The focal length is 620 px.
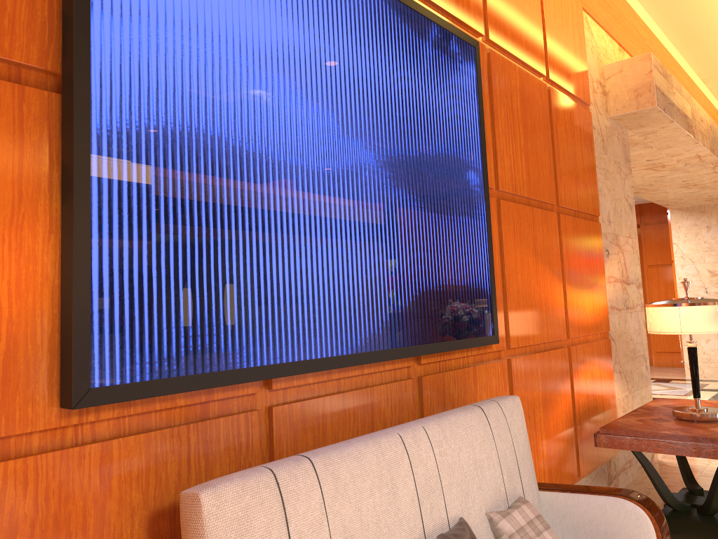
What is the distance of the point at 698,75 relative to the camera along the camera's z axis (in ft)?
26.9

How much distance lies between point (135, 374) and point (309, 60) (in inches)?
45.0

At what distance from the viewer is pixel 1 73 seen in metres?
1.36

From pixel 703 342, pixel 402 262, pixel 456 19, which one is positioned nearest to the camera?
pixel 402 262

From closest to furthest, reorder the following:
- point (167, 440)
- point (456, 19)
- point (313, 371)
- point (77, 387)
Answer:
1. point (77, 387)
2. point (167, 440)
3. point (313, 371)
4. point (456, 19)

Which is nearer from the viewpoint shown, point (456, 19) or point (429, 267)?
point (429, 267)

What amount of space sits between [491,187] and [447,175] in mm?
508

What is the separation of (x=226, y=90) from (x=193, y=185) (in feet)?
1.03

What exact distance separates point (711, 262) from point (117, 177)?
10388mm

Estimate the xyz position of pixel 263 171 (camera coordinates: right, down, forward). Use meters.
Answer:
(-0.28, -0.22, 1.84)

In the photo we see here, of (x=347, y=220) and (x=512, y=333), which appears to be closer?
(x=347, y=220)

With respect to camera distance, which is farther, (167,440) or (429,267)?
(429,267)

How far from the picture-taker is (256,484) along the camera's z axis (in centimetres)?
146

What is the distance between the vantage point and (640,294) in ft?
16.8

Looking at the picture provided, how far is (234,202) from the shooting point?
1.74 meters

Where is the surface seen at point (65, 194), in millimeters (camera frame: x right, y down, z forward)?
(-659, -112, 1396)

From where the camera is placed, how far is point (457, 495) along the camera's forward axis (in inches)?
79.1

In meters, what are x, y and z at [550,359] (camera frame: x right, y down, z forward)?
(1.06, 0.64, 3.45)

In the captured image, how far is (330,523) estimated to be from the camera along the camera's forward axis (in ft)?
5.16

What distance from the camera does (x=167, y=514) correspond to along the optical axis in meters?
1.54

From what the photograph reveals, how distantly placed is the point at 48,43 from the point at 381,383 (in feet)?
5.01

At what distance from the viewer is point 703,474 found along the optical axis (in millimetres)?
4567

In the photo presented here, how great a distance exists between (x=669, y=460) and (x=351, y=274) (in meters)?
4.16
